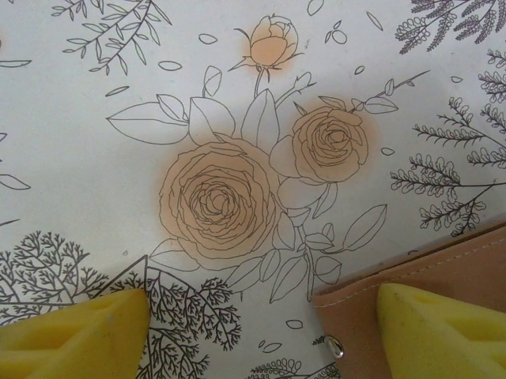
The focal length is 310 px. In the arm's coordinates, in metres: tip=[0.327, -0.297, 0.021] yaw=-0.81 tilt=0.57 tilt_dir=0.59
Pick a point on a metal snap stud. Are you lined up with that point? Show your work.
Metal snap stud: pixel (336, 346)
Where the gripper would land: (259, 298)
Gap right in the picture ≈ 0.024 m
Gap up in the picture ≈ -0.014 m
Picture right, in the arm's axes = (cos(yaw), sin(yaw)) = (cos(-0.81), sin(-0.81)) = (0.689, -0.724)
Picture up, in the arm's axes = (-sin(yaw), cos(yaw)) = (0.724, 0.689)
Move = gap right * picture right + gap up * picture up = 0.024 * (0.689, -0.724) + (-0.014) * (0.724, 0.689) = (0.006, -0.027) m
Target = tip + move = (0.327, -0.297) + (0.006, -0.027) = (0.333, -0.324) m
Distance to move = sqrt(0.006^2 + (-0.027)^2) = 0.028 m
Lined up (within 0.02 m)? 0.028 >= 0.02, so no
